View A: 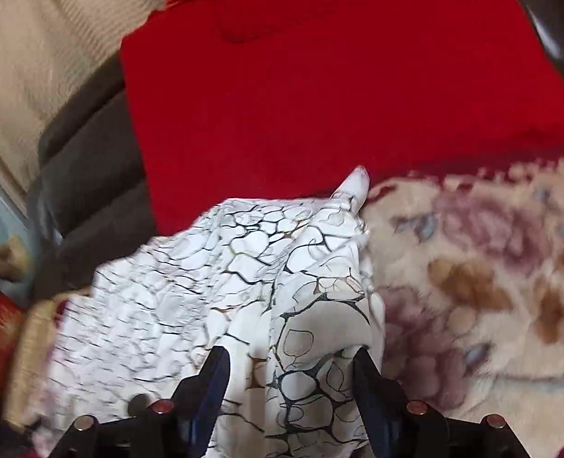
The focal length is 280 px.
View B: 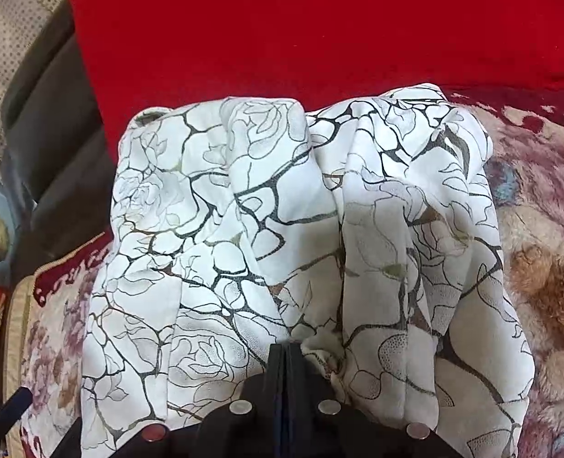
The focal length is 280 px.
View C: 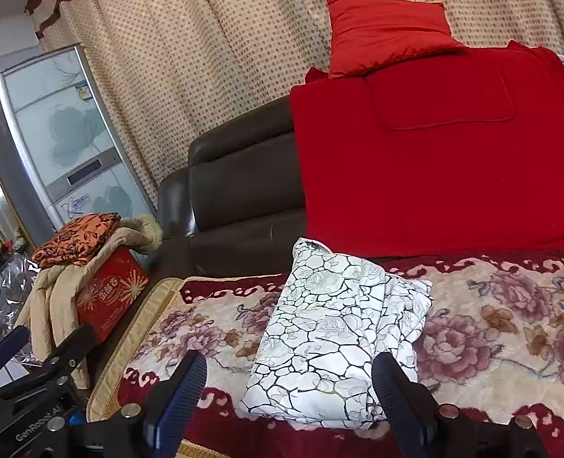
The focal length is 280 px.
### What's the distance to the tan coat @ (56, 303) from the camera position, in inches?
That's 21.7 inches.

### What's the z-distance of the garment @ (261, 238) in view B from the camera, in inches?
The depth is 4.5 inches.

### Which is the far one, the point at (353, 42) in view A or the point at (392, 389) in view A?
It would be the point at (353, 42) in view A.

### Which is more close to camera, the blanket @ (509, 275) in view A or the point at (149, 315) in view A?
The blanket @ (509, 275) in view A sits closer.

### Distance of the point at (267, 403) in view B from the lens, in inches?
Looks like 2.8 inches.

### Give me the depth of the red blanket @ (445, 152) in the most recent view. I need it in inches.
Somewhere near 22.4 inches.

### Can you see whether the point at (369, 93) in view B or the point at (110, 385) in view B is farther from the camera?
That's the point at (369, 93) in view B.

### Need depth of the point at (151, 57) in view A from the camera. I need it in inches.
The depth is 16.8 inches.

